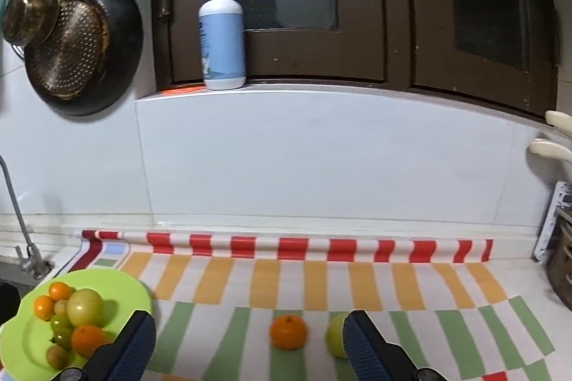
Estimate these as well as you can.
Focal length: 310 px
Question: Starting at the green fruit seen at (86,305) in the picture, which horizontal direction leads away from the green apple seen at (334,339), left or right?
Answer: left

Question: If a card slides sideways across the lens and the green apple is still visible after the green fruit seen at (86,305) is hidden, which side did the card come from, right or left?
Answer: left

